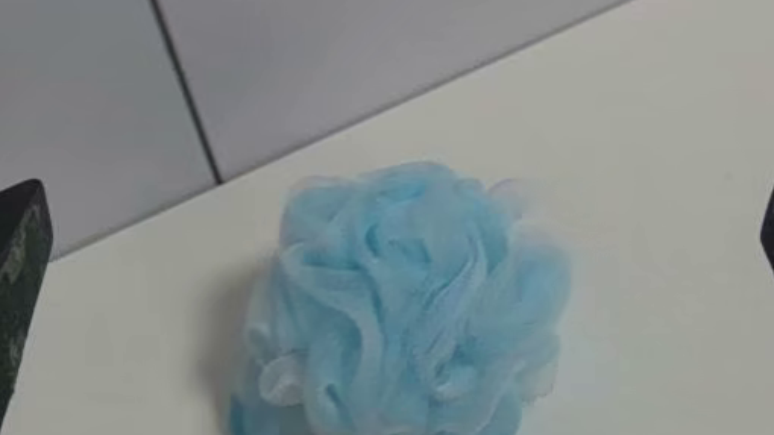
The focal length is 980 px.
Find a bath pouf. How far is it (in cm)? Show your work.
Location: (404, 317)
Opposite edges: (251, 295), (561, 347)
Apparent size = √((561 − 251)² + (347 − 295)²) = 314 px
Physical size ≈ 13.3 cm
Depth = focal length × physical size / apparent size = 980 × 13.3 / 314 = 41.5 cm
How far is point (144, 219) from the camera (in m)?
0.572
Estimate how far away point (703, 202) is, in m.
0.518
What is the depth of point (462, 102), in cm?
59.1
